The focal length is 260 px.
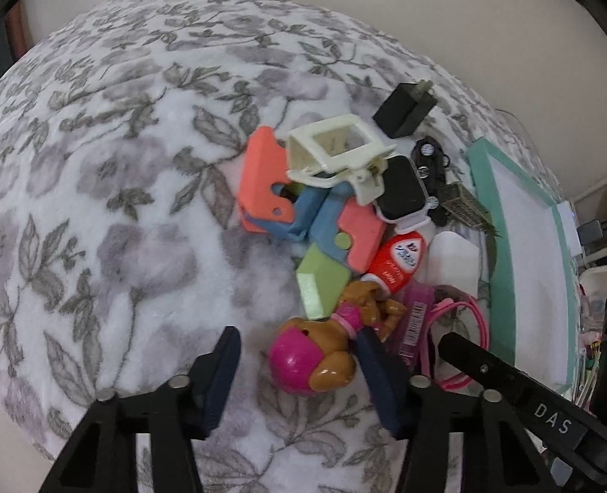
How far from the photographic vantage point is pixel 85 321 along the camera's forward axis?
10.7 centimetres

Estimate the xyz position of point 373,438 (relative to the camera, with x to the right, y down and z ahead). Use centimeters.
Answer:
(4.6, 12.1, 12.8)

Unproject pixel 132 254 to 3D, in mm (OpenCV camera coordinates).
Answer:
(-100, 3, 129)

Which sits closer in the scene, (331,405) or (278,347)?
(278,347)

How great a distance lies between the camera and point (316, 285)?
5.49 inches

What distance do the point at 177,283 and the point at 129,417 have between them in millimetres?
84

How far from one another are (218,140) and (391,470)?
10.50 inches

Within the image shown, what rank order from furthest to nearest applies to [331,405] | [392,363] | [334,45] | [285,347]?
1. [334,45]
2. [331,405]
3. [285,347]
4. [392,363]

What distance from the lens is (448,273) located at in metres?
0.155

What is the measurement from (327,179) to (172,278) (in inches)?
3.98

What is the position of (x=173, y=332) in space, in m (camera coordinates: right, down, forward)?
(-0.070, 0.045, 0.122)

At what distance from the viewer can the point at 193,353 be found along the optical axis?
0.398 ft

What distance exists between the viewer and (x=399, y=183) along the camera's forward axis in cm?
14.6

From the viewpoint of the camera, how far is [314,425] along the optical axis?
0.407 ft

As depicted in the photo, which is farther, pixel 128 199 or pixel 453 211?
pixel 453 211

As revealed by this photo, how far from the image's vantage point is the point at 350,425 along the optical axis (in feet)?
0.422

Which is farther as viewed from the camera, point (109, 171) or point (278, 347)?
point (109, 171)

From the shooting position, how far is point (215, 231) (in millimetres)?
147

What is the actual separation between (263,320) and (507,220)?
11.66 inches

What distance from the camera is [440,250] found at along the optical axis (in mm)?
167

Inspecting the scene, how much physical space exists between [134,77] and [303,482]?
0.360 metres

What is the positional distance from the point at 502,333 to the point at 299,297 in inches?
7.09

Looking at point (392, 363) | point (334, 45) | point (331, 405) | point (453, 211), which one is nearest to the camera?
point (392, 363)
